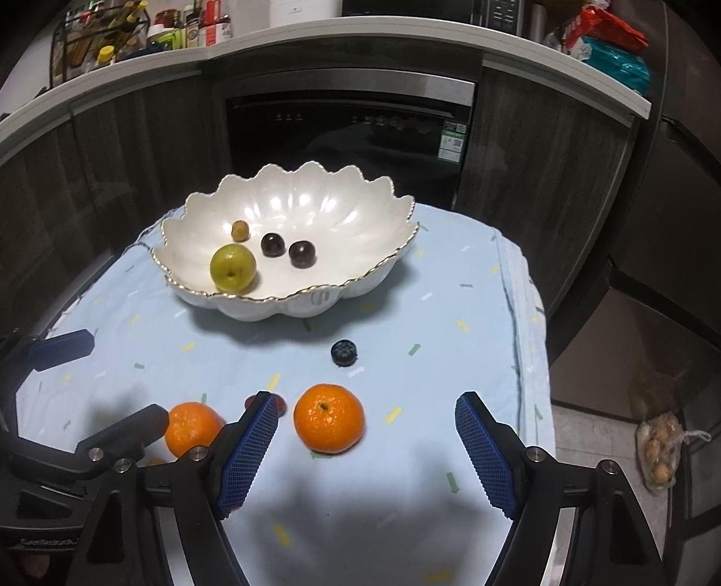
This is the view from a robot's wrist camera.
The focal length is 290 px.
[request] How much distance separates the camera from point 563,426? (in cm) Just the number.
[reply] 62.4
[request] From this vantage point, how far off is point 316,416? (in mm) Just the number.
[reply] 160
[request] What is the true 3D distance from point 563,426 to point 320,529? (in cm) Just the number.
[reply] 83.1
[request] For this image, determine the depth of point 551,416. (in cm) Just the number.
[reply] 18.3
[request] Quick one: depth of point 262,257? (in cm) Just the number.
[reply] 32.2
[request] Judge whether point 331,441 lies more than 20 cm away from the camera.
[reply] No
